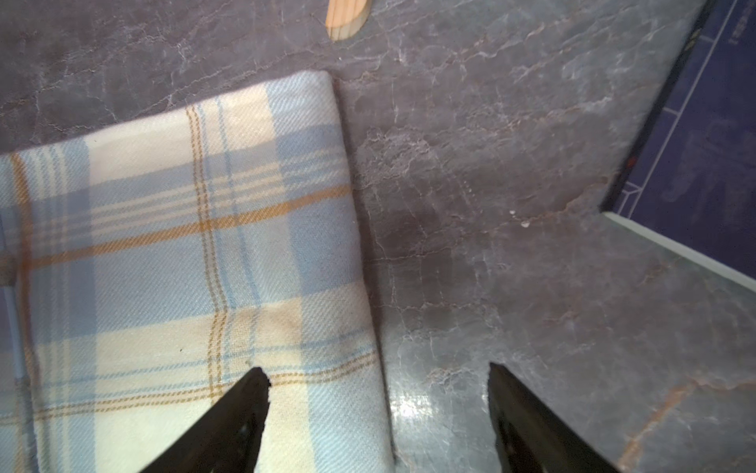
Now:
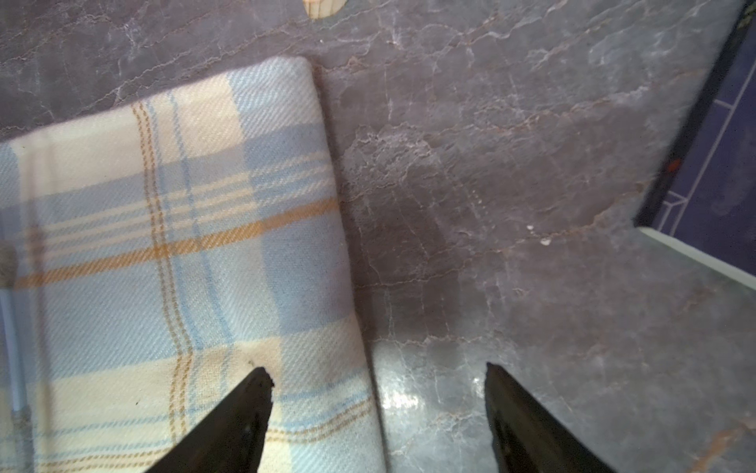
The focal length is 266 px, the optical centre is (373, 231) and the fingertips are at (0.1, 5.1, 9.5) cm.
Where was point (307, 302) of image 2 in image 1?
[324, 268]
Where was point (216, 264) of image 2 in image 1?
[249, 237]
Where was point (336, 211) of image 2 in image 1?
[350, 195]
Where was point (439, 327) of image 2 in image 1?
[434, 295]
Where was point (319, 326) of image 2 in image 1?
[334, 287]
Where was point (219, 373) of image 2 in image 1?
[249, 327]
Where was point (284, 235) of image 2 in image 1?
[307, 212]
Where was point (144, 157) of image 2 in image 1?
[194, 150]
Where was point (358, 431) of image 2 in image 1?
[364, 377]
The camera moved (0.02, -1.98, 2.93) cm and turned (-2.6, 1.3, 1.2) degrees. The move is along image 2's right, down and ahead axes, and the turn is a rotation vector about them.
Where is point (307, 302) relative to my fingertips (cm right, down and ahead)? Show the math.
In image 1: (324, 268)
Lens distortion: small
Corrected for the turn = (324, 268) rotated by (2.6, -1.3, -1.2) degrees = (319, 257)
Shift in y = 257 − 302 = -45 px
Pixels from centre = 257 − 231 = 26 px
Depth = (focal length × move down − pixels from centre × move ahead) / shift = (266 × (-1.98) − 26 × 2.93) / (-45) = (-526.68 − 76.18) / (-45) = -602.86 / (-45) = 13.4 cm
Right of the camera ≈ -3.4 cm
Down from the camera ≈ 3.3 cm
Offset = (right, down, depth) − fingertips = (-3.4, 3.3, 13.4) − (0.1, 5.1, 9.5) = (-3.5, -1.8, 3.9) cm
Between the fingers? no
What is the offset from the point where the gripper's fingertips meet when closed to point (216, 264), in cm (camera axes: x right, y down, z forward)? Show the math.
In image 1: (249, 237)
Lens distortion: small
Corrected for the turn = (249, 237) rotated by (2.6, -1.3, -1.2) degrees = (242, 228)
Shift in y = 228 − 264 = -36 px
Pixels from centre = 228 − 231 = -3 px
Depth = (focal length × move down − pixels from centre × move ahead) / shift = (266 × (-1.98) − (-3) × 2.93) / (-36) = (-526.68 − (-8.79)) / (-36) = -517.89 / (-36) = 14.4 cm
Right of the camera = (x − centre x) × depth / focal length = (216 − 373) × 14.4 / 266 = -8.5 cm
Down from the camera = (y − centre y) × depth / focal length = (264 − 231) × 14.4 / 266 = 1.8 cm
Offset = (right, down, depth) − fingertips = (-8.5, 1.8, 14.4) − (0.1, 5.1, 9.5) = (-8.6, -3.3, 4.9) cm
Between the fingers? no
